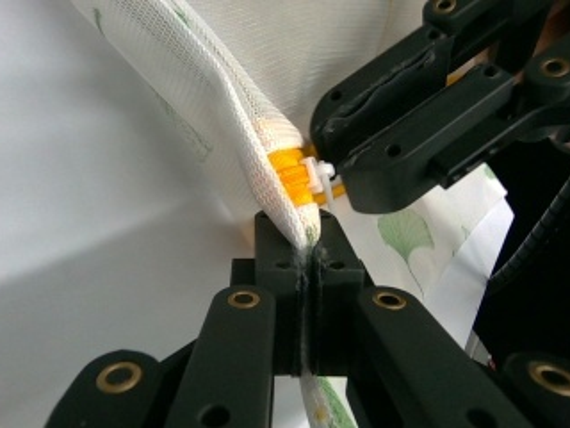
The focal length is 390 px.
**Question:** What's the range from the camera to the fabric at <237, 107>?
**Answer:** Its depth is about 0.090 meters.

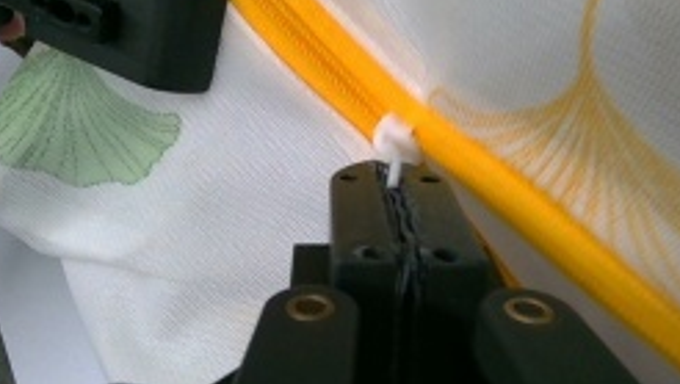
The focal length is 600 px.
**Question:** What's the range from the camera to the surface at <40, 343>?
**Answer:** Its depth is about 0.199 meters.

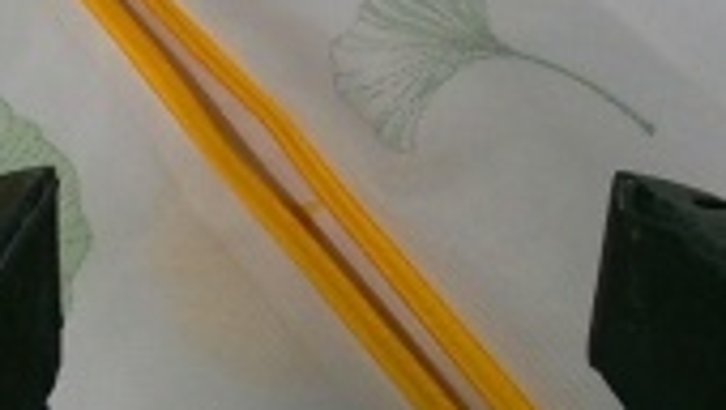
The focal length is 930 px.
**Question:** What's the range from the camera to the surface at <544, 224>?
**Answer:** Its depth is about 0.176 meters.

